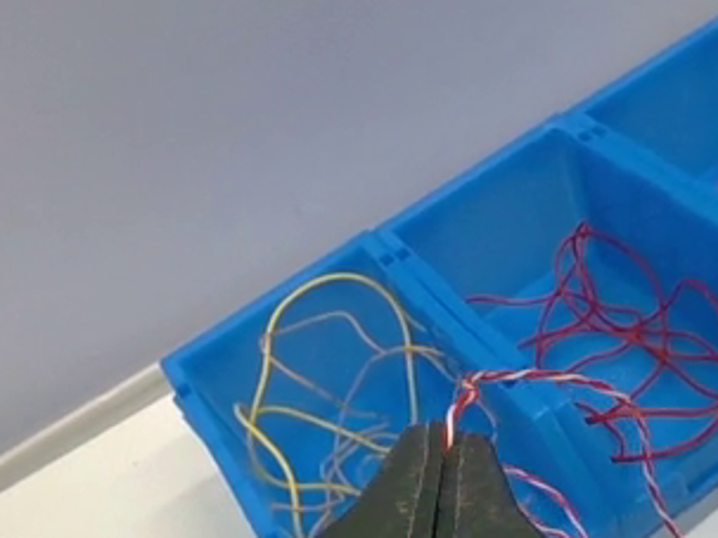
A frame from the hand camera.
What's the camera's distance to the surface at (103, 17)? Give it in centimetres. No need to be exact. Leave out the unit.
62
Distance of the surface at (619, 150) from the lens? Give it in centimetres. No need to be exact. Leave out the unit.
57
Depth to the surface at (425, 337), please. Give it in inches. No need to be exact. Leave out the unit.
22
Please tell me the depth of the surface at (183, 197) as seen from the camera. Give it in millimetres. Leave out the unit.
702
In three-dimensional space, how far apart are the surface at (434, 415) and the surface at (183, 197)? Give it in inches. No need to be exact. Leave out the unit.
10
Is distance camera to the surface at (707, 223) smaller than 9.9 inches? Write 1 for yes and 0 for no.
0
